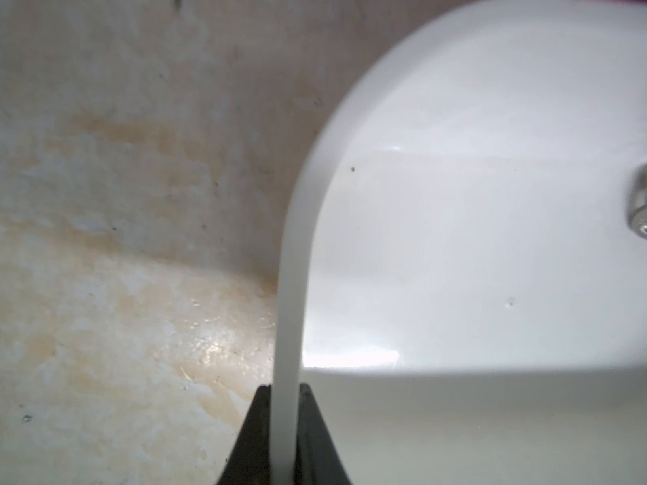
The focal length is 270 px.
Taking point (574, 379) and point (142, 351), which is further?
point (574, 379)

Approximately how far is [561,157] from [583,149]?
0.036ft

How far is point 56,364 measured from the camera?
125 millimetres

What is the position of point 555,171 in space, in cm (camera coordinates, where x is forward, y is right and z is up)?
(14.0, 10.6, 3.1)

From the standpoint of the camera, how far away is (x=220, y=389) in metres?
0.142

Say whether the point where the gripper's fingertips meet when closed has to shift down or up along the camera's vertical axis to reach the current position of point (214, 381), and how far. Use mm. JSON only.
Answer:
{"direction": "down", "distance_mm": 20}

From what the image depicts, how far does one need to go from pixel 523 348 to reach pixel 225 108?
191mm

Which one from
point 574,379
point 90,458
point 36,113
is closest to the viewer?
point 36,113

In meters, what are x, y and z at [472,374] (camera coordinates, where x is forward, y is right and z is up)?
(0.156, 0.078, -0.066)

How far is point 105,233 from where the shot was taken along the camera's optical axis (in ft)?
0.391

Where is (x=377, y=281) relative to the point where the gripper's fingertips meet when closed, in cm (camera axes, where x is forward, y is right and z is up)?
(4.1, 3.7, 3.3)

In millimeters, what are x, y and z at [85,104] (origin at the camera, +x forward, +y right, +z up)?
(109, -107, 59)

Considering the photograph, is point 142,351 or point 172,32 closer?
point 172,32

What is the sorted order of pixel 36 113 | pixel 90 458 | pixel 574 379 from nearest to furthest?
1. pixel 36 113
2. pixel 90 458
3. pixel 574 379

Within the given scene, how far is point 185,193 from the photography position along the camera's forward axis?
123 mm

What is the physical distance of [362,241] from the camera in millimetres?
131

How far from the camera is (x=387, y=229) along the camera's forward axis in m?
0.131

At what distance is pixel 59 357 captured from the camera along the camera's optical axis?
12.5 centimetres

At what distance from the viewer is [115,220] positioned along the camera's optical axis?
4.69 inches

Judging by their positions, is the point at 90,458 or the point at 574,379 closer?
the point at 90,458

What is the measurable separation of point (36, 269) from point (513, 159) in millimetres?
231

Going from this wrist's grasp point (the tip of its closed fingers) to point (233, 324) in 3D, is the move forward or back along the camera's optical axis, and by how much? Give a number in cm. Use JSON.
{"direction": "forward", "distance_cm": 4.3}

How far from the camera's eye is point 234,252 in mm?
131

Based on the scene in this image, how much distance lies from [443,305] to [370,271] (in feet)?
0.140

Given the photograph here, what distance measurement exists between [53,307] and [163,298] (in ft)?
0.182

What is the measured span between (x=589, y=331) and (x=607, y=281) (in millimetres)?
26

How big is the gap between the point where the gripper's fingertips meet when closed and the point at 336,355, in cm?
4.6
